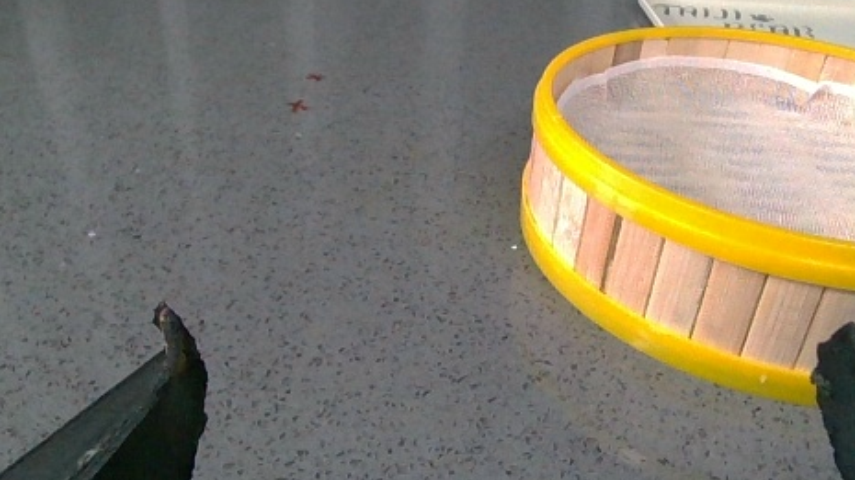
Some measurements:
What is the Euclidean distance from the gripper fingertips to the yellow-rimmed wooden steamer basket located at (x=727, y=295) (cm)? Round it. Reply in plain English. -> 18 centimeters in a straight line.
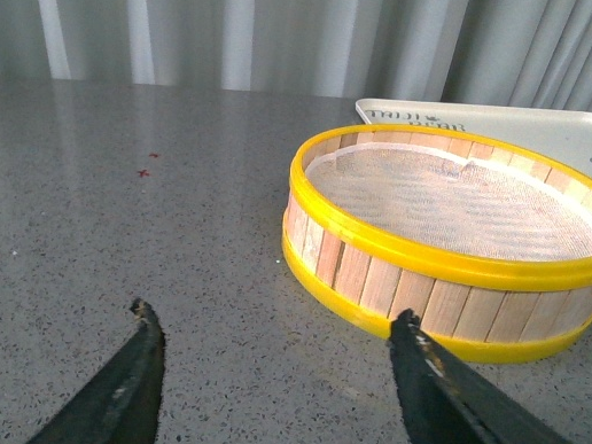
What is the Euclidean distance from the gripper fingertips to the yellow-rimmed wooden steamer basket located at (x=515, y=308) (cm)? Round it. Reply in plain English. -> 20 centimeters in a straight line.
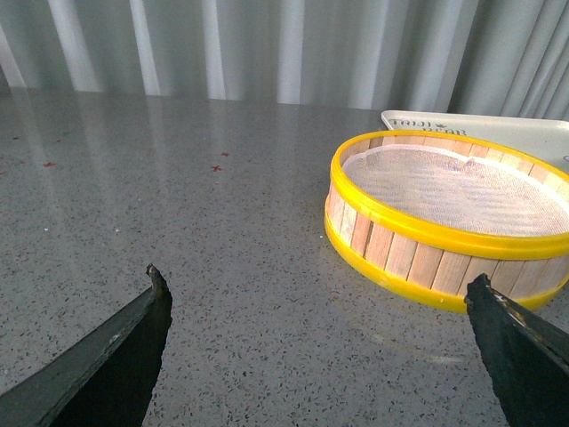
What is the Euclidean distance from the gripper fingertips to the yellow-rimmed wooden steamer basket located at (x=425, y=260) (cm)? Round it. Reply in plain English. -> 18 centimeters in a straight line.
